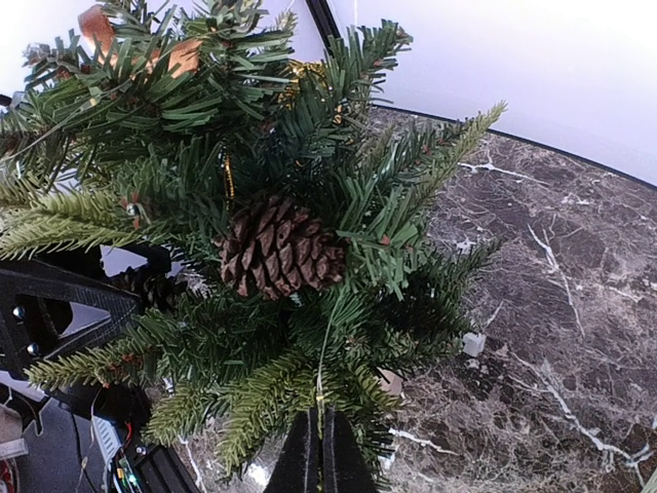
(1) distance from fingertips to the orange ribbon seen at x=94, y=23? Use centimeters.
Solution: 17.2 cm
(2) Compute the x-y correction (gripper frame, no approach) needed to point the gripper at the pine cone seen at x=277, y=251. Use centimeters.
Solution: left: 1.4 cm, up: 3.8 cm
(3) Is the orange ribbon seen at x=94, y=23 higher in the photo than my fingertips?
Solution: yes
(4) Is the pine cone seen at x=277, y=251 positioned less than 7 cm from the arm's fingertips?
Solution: yes
